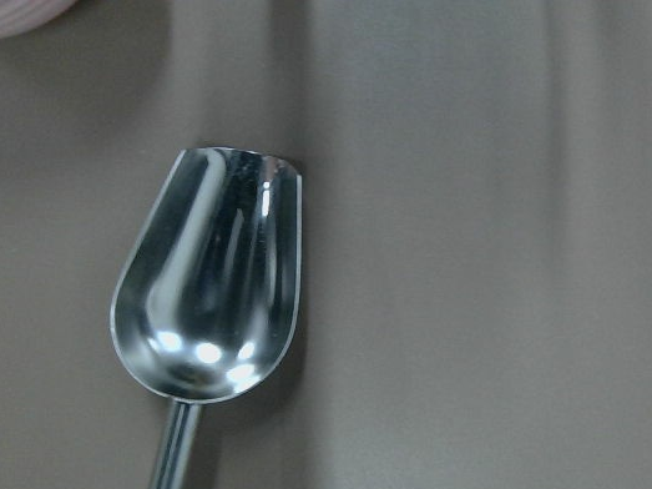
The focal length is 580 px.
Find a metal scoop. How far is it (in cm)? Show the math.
Pixel: (206, 297)
Edge pixels: (110, 325), (249, 390)
Span in pixels = sqrt((249 - 110)^2 + (390 - 325)^2) = 153 px
Actual span: about 7.9 cm
Distance = focal length * actual span / span in pixels = 580 * 7.9 / 153 = 29.9 cm
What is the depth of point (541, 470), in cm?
34.0
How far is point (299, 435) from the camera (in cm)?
34.3
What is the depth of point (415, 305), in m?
0.34
